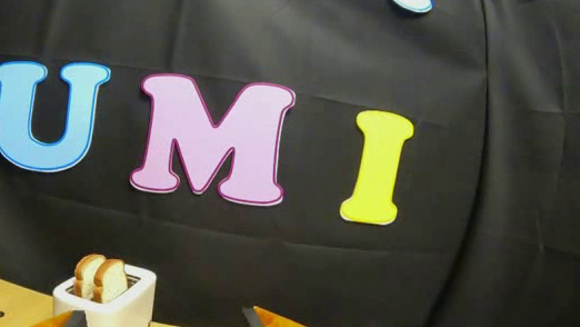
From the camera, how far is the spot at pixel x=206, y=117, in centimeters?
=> 78.2 cm.
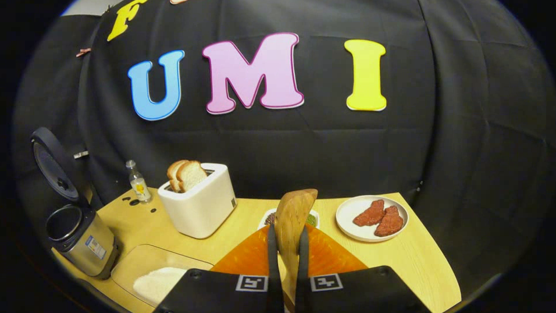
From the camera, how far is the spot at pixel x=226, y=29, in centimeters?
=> 51.2 cm.
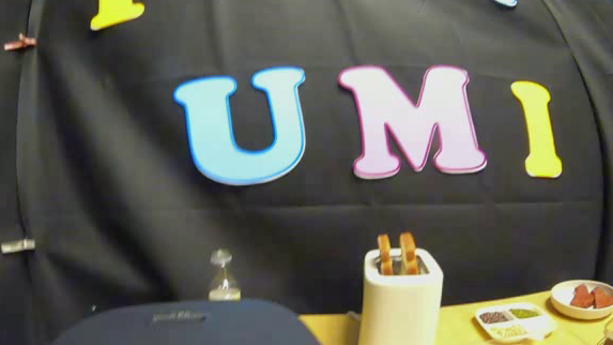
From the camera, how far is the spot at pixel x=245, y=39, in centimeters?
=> 85.3 cm.
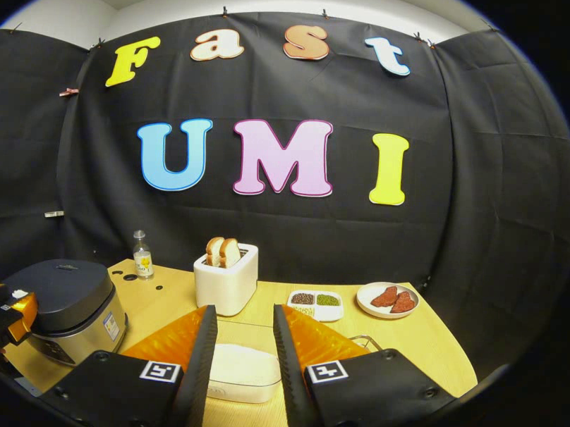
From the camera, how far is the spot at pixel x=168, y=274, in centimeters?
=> 70.9 cm.
